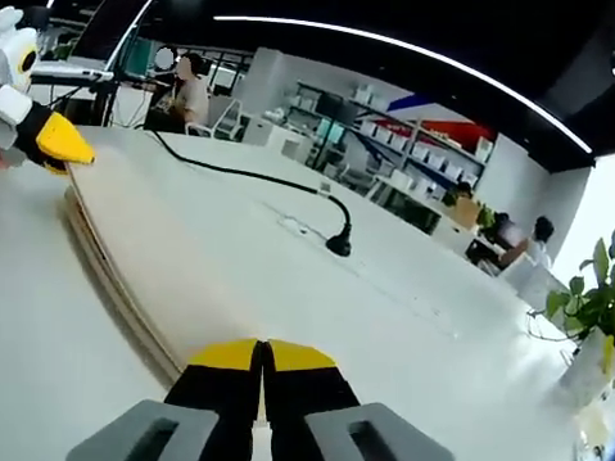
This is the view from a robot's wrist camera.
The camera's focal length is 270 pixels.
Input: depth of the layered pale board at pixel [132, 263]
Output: 12.6 cm from the camera.
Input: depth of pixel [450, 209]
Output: 258.1 cm from the camera.
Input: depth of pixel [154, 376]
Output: 10.8 cm from the camera.
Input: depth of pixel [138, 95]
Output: 141.6 cm from the camera.
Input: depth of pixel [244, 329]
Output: 13.4 cm from the camera.
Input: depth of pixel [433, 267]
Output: 52.6 cm from the camera.
